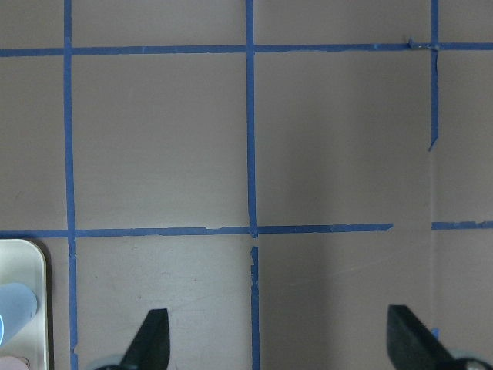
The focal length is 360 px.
(1) The cup near [18, 298]: nearer than 80 cm to the end effector's fingertips?
Solution: Yes
